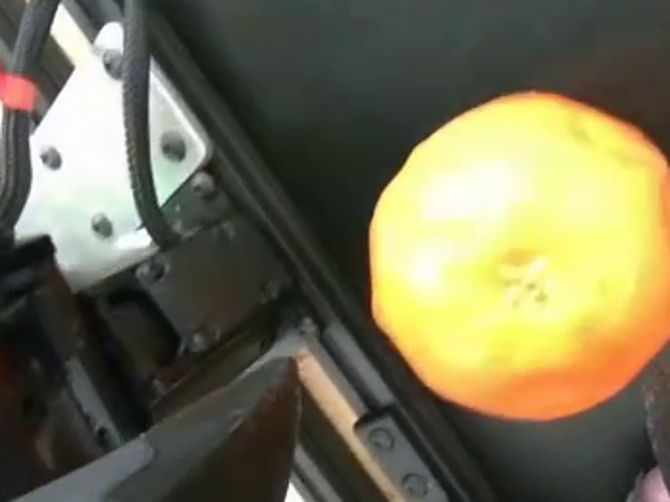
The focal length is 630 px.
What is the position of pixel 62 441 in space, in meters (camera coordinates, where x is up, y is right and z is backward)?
(-0.038, -0.053, -0.128)

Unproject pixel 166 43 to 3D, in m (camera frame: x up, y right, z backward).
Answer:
(0.063, -0.050, -0.200)

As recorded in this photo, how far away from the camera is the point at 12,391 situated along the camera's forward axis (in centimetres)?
12.1

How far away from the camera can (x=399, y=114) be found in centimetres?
18.1

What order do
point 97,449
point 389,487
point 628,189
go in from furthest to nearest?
point 389,487 → point 97,449 → point 628,189

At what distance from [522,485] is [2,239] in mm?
171

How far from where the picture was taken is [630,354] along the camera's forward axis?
0.350 feet

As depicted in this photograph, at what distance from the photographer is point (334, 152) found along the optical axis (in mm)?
196

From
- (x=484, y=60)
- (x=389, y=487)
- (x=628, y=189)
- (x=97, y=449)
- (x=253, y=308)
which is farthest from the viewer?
(x=389, y=487)

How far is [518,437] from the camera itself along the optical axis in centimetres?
20.0

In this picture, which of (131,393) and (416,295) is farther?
(131,393)

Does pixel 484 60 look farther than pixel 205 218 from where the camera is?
No

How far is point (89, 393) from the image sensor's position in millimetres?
156

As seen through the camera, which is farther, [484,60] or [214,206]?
[214,206]

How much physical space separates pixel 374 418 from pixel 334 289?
44 millimetres

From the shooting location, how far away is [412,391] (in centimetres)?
20.1

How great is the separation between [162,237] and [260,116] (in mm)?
51

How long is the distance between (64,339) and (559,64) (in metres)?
0.136

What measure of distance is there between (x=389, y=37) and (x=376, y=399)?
11.1 centimetres

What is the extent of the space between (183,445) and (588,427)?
0.496 ft

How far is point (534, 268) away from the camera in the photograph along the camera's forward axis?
0.105 metres

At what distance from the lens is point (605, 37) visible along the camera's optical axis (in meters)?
0.145

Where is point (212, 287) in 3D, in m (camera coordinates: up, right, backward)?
(-0.010, -0.034, -0.181)
